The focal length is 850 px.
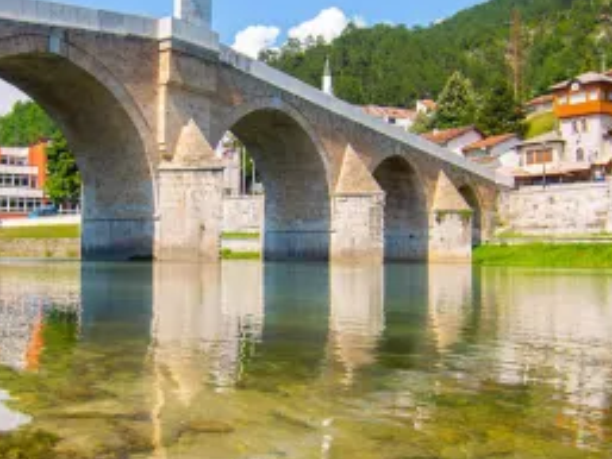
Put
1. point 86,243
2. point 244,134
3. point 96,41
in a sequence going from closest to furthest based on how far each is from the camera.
point 96,41 < point 86,243 < point 244,134

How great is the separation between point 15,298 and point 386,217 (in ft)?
103

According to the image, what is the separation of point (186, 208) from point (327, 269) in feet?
20.9

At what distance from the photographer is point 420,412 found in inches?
186

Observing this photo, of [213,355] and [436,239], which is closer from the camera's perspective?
[213,355]

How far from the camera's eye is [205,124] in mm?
25387

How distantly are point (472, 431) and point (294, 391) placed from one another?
4.07 feet

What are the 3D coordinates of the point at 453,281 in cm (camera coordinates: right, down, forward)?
(343, 124, 2116)

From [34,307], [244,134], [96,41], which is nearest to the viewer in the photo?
[34,307]

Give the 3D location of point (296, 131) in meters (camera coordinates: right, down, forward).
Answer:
(-0.45, -3.62, 31.61)

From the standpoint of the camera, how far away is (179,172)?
24024 millimetres

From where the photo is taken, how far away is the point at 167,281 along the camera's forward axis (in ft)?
56.0

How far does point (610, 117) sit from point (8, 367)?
5331cm

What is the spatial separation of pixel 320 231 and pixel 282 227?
2.15m

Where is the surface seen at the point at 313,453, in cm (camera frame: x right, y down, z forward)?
(2, 96, 375)

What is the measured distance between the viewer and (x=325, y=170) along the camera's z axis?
33.1m

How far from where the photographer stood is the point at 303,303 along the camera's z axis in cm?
1267

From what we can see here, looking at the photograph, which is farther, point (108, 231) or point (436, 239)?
point (436, 239)

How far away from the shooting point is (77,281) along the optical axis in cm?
1617

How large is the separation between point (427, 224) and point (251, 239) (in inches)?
335

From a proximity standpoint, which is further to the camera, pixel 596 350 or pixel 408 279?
pixel 408 279

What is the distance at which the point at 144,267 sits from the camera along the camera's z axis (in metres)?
23.3

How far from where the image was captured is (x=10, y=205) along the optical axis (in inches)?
2781
